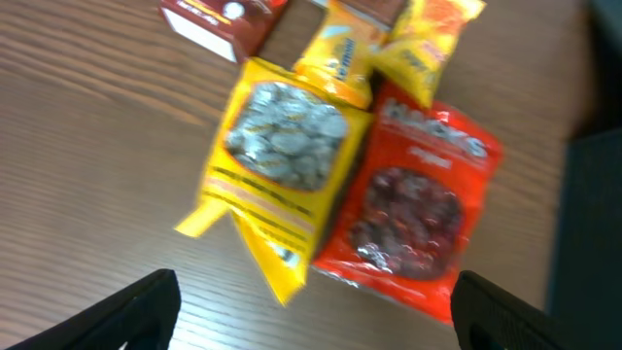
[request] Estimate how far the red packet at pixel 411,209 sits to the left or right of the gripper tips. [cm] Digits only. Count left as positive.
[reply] -7.2
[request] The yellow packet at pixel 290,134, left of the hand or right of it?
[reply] left
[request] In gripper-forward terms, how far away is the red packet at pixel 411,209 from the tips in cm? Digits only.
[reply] 12.6
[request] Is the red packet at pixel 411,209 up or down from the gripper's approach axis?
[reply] down
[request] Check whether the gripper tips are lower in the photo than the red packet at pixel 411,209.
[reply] yes
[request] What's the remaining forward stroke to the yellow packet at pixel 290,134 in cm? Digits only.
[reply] 14.5
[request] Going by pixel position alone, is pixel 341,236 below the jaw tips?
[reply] no
